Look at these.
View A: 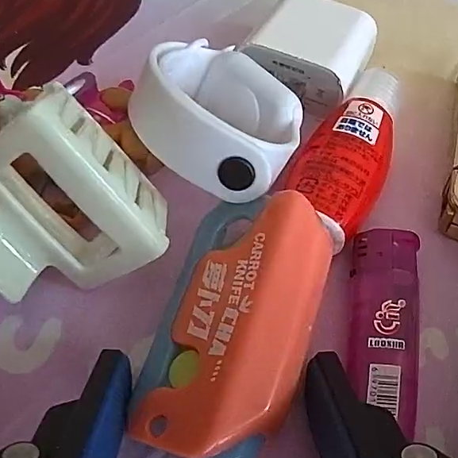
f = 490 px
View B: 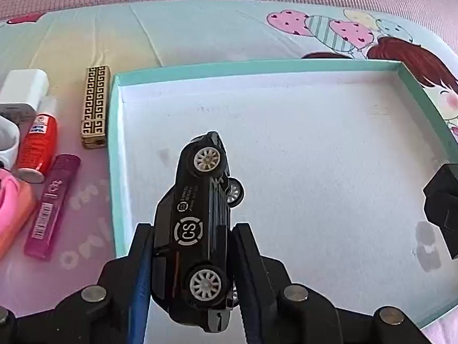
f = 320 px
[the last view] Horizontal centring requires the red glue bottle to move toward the right.
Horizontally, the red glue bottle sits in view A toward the right.
